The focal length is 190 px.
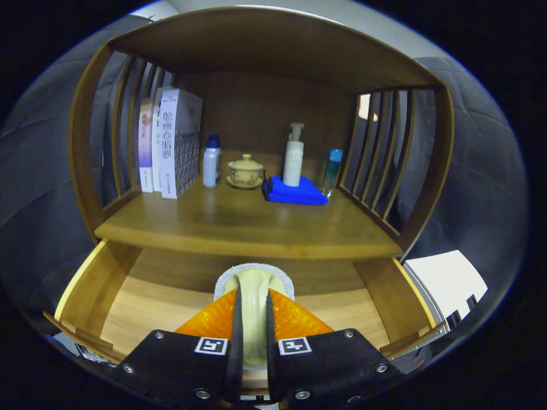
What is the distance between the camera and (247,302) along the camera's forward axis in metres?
0.118

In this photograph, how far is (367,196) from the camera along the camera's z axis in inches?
16.83

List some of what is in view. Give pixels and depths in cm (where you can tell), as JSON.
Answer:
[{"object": "open drawer", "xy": [101, 284]}, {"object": "cream-and-grey sponge", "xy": [254, 278], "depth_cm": 14.5}]

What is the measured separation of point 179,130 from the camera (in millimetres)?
288

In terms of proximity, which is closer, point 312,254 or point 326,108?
point 312,254

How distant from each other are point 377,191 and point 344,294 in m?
0.259

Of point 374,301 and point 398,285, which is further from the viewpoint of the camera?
point 374,301

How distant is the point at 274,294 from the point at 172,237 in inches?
6.80

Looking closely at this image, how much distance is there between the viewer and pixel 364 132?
1.430ft

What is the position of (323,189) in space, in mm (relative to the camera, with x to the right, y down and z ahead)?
(136, -48, 487)

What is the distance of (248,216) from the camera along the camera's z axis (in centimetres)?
31.8

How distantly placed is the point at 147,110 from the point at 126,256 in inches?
12.75

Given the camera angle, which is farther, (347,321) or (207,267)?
(207,267)

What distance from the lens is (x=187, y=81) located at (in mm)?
364

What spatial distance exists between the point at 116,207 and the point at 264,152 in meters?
0.405

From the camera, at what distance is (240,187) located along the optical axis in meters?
0.423

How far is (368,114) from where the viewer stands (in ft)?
1.263

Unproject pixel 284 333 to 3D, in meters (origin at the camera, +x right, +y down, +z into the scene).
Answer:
(0.008, 0.077, 0.076)
